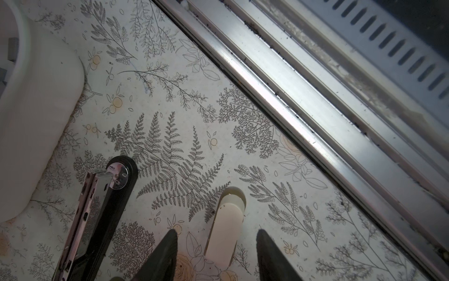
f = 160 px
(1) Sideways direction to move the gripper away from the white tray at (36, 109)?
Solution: right
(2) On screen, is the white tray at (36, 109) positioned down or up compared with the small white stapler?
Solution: up
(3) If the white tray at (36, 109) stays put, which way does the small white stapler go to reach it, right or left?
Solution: left
